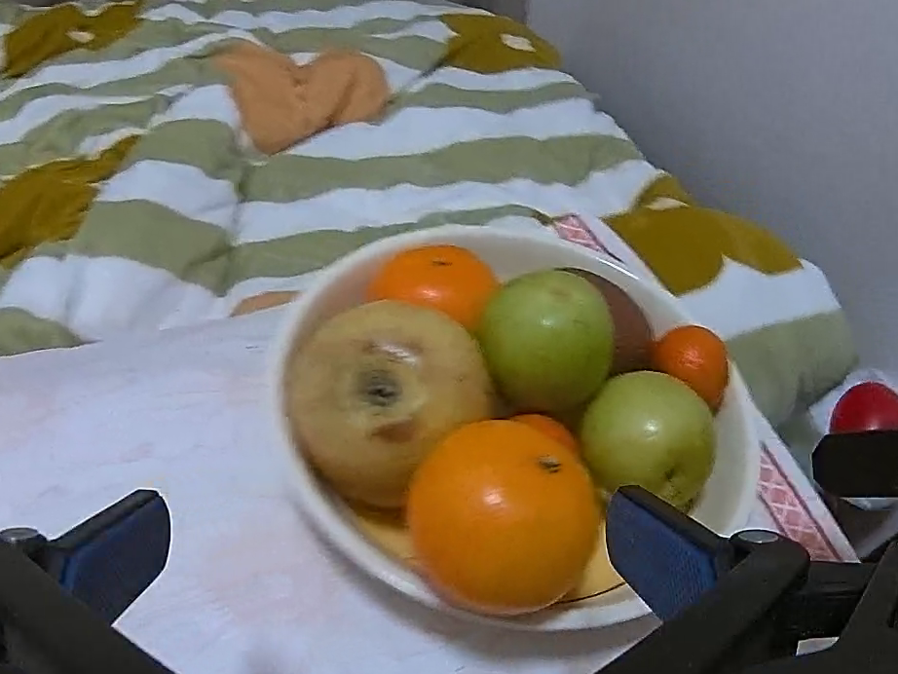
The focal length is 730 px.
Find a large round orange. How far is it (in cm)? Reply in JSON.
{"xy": [503, 513], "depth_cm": 19.0}
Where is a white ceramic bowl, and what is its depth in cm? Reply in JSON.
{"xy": [739, 482], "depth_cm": 25.3}
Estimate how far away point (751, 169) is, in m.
0.848
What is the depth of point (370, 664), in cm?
22.5
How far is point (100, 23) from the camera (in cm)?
101.2
